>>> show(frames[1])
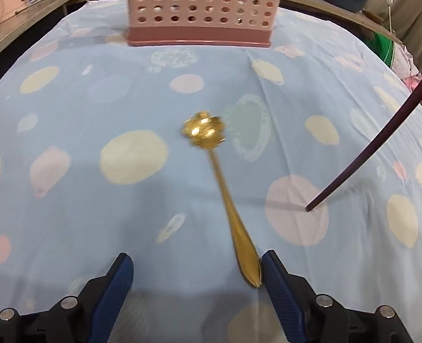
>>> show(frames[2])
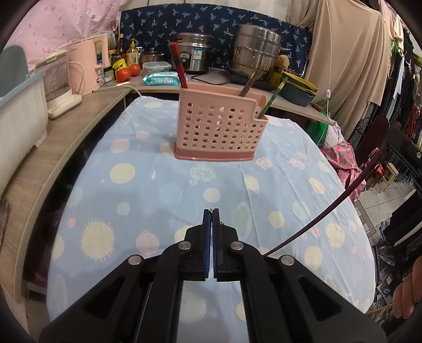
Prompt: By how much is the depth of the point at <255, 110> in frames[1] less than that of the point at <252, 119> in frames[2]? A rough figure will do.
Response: 0.11 m

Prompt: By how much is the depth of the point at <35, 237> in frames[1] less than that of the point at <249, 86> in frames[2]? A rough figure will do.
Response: 0.19 m

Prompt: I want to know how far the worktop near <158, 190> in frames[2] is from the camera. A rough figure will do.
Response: 0.27 m

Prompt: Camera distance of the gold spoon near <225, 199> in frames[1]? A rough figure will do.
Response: 0.14 m

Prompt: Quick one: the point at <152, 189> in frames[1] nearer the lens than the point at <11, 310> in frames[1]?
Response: nope

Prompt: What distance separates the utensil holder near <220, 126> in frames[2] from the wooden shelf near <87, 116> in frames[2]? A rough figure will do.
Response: 0.37 m

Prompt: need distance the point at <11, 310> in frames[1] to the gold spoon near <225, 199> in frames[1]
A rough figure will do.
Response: 0.13 m

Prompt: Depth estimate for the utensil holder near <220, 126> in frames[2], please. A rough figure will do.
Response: 0.30 m

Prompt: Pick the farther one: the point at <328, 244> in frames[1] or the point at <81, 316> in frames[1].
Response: the point at <328, 244> in frames[1]

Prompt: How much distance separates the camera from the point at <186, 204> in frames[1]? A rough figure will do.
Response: 0.14 m

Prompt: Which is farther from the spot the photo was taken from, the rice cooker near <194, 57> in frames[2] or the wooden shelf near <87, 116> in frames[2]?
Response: the rice cooker

